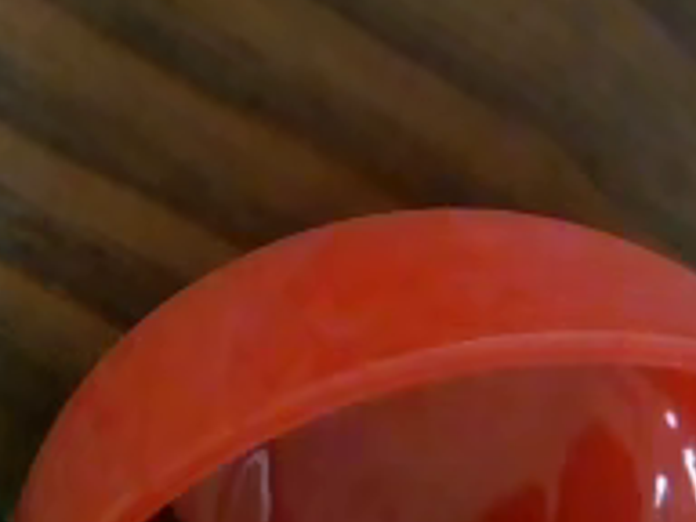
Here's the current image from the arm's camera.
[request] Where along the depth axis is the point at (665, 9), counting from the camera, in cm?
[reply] 9.8 cm.
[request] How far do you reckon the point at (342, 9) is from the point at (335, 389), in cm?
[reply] 3.1 cm.
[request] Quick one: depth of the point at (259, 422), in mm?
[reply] 76 mm.
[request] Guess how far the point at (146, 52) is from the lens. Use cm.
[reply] 9.0 cm.
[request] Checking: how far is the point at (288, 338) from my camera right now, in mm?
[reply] 83 mm.
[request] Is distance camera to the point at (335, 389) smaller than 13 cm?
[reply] Yes.
